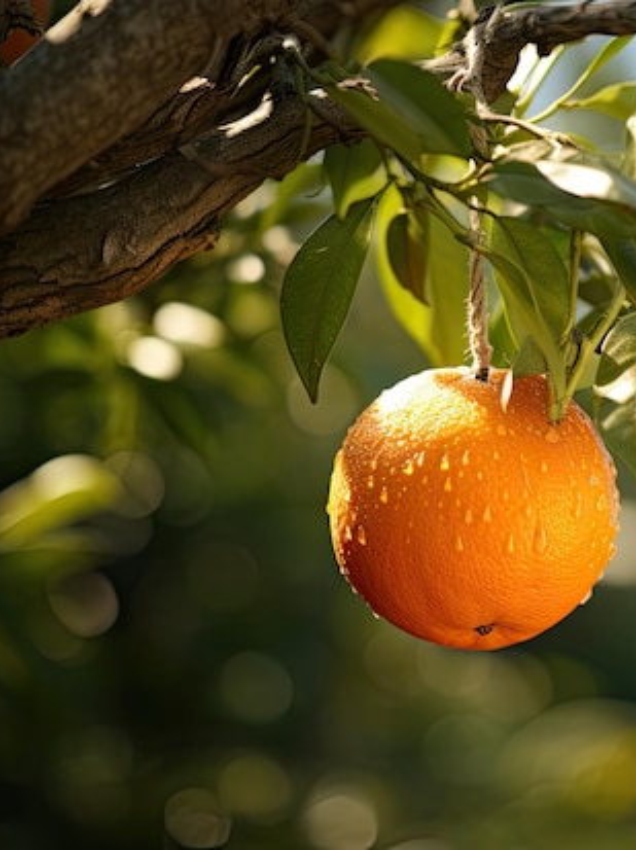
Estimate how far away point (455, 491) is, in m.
0.775
